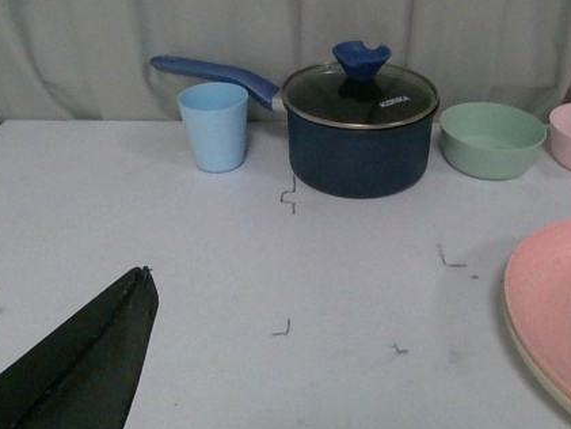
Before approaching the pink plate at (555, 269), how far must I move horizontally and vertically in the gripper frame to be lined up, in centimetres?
Right 19.2 cm, down 23.7 cm
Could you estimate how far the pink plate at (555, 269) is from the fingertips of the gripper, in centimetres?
Roughly 40.6 cm
